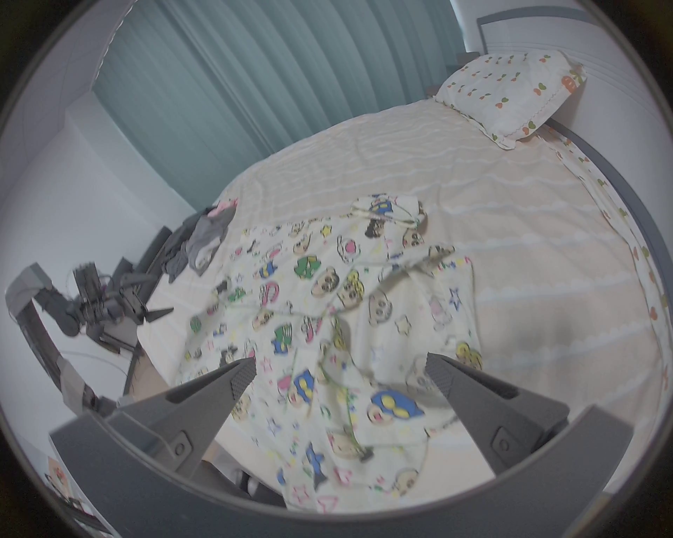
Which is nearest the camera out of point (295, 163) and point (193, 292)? Point (193, 292)
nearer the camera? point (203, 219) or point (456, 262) Point (456, 262)
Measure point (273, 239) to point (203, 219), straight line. Roughly 45.8 centimeters
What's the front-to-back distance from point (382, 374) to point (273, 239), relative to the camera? Roughly 25.7 centimeters
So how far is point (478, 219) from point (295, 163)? Roughly 81.6 centimeters
